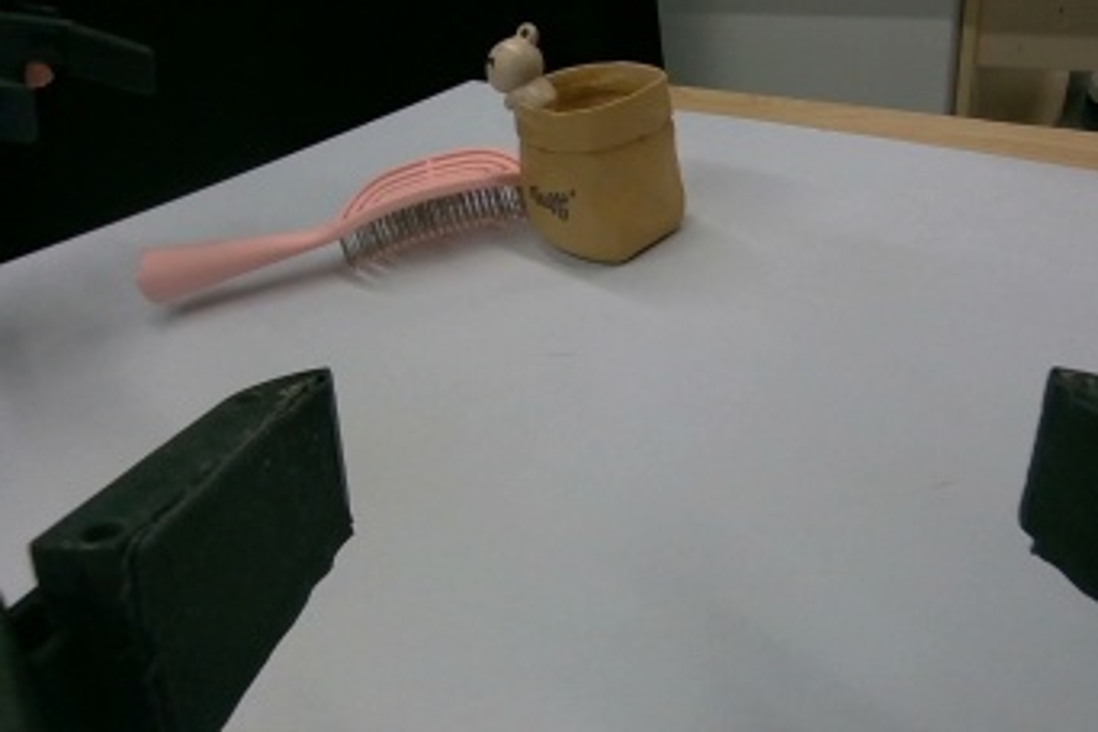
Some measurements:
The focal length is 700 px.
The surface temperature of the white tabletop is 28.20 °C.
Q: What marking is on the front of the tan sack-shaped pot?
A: Small dark handwriting-style lettering
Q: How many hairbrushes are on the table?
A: One
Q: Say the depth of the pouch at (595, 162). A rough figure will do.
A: About 31 cm
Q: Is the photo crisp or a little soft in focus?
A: The photo is a little soft and slightly blurry.
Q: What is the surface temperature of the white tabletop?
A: 28.20 °C
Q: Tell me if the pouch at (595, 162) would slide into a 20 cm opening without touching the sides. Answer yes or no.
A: Yes
